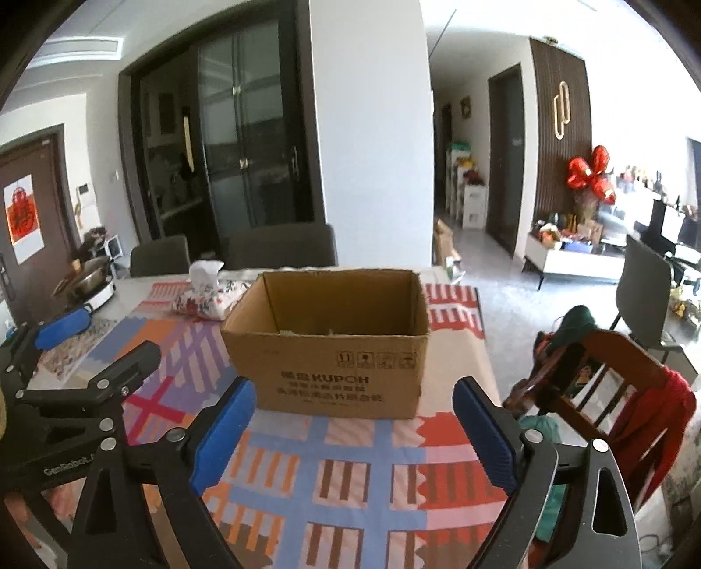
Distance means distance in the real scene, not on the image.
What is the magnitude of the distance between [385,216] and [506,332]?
1.064 m

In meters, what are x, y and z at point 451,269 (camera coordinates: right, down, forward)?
(0.591, -0.197, 1.579)

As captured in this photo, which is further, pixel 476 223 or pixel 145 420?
pixel 476 223

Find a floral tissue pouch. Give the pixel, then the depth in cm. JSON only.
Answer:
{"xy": [205, 295], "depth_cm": 55.5}

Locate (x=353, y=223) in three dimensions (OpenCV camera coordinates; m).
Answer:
(-0.008, -0.437, 1.462)

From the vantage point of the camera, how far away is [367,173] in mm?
1309

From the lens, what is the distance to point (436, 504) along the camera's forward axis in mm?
228

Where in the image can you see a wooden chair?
(629, 357)

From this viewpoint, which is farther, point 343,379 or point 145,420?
point 145,420

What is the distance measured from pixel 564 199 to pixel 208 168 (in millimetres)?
2917

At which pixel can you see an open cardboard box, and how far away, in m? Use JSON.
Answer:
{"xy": [332, 345], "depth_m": 0.267}

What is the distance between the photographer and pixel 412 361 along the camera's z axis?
267 mm

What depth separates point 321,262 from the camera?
0.796 m

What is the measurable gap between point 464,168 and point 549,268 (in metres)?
2.157

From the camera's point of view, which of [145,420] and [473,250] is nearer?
[145,420]

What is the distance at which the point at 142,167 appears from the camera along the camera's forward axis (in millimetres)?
1428

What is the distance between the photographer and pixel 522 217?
219.4cm

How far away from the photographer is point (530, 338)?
1.479 m

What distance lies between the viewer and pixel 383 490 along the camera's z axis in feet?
0.828

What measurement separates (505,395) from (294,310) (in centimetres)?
121.8

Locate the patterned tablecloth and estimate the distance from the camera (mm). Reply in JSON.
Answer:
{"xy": [350, 472], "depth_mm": 275}
